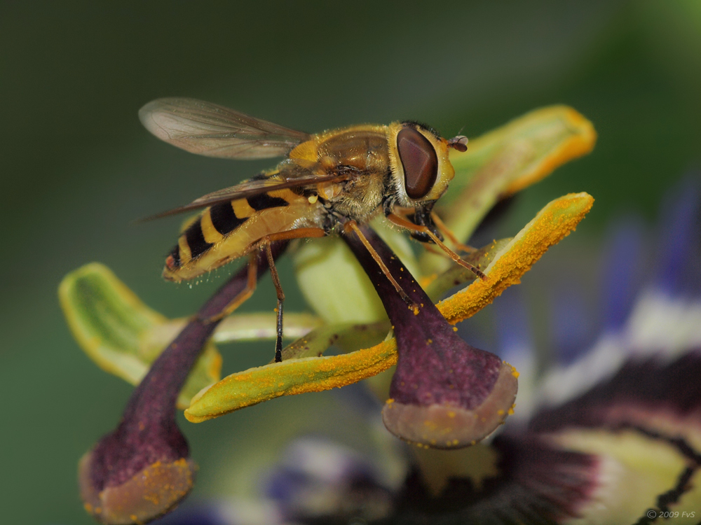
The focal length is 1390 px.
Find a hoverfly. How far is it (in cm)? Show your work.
Pixel: (301, 187)
Edges: (155, 215), (447, 185)
Apparent size = √((447 - 155)² + (215 - 185)²) = 294 px
Physical size ≈ 1.0 cm
Depth = focal length · physical size / apparent size = 1390 · 1.0 / 294 = 4.7 cm
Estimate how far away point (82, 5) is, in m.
0.059
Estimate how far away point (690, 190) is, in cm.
5.6
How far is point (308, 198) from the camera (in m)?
0.049
